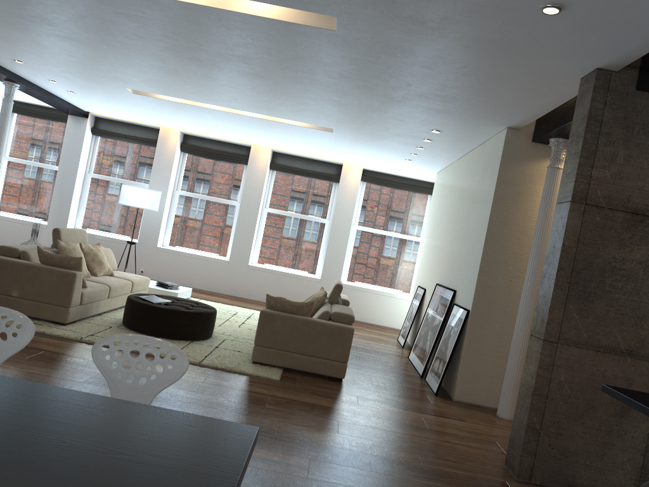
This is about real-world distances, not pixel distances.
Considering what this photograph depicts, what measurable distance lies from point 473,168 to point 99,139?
7852mm

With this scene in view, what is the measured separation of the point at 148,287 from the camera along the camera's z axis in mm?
8744

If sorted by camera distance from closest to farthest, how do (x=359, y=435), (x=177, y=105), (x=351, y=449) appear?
(x=351, y=449), (x=359, y=435), (x=177, y=105)

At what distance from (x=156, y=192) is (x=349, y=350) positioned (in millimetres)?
5705

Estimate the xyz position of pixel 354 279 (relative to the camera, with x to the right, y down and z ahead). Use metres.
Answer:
(0.61, 0.74, 11.39)

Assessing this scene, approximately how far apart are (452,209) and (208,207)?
536 centimetres

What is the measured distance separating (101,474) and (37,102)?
37.7ft

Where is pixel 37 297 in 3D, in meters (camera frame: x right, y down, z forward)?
(-2.99, 0.56, 5.86)

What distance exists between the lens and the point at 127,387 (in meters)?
2.45

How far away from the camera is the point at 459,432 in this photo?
4912 millimetres

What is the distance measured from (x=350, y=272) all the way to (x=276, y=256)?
1.55 meters

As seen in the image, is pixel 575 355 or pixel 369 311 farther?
pixel 369 311

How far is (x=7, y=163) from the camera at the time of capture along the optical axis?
37.6 ft

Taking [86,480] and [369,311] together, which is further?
[369,311]

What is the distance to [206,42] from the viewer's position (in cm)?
516

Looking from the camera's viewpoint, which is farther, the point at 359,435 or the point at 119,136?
the point at 119,136

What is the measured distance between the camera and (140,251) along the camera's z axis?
36.4 feet

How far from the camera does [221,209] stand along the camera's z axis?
11.4 meters

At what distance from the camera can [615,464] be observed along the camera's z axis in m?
3.99

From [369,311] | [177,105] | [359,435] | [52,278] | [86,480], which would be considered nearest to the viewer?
[86,480]

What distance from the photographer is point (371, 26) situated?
4.06 meters

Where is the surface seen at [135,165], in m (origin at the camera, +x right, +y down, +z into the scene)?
(-3.86, -1.58, 11.47)

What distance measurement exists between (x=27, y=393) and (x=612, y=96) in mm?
4012
